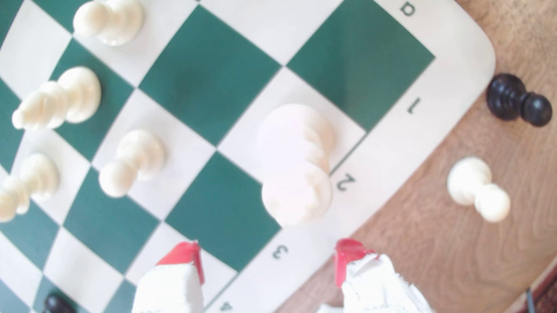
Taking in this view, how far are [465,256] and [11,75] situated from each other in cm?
21.1

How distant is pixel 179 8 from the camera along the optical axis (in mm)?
124

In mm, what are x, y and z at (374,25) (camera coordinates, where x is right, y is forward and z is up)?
(31, 124, 44)

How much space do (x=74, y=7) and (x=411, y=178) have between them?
0.143 m

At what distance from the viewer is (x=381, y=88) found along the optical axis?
131 millimetres

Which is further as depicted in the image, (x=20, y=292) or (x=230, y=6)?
(x=20, y=292)

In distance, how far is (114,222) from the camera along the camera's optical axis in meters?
0.149

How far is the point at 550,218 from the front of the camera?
14.6 centimetres

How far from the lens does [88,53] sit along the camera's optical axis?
12.9cm

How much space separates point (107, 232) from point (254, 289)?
0.215ft

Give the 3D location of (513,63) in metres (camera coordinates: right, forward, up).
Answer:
(0.088, 0.126, 0.036)

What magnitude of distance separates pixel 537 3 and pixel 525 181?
7.6 cm

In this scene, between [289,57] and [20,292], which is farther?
[20,292]

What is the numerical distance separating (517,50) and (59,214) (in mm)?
199

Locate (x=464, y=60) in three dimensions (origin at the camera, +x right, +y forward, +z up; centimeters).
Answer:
(6.5, 12.6, 3.4)

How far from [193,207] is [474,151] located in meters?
0.108

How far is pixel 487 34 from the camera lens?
124 mm

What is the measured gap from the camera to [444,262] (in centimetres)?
15.3

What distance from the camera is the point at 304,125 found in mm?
128

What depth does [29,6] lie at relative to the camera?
4.79 inches
